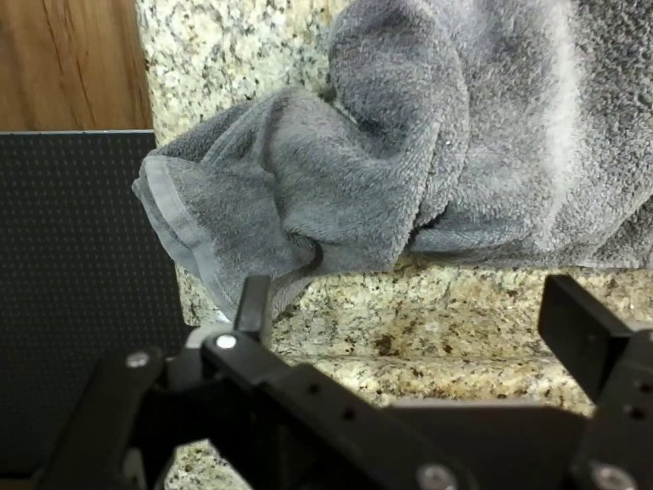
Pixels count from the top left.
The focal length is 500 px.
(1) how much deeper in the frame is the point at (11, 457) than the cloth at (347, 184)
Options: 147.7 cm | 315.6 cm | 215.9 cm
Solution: 147.7 cm
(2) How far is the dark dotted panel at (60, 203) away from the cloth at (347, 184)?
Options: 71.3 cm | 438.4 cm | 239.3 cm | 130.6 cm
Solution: 130.6 cm
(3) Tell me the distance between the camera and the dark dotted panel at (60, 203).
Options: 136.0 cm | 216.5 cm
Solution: 136.0 cm
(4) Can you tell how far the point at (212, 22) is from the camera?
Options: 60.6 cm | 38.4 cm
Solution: 38.4 cm
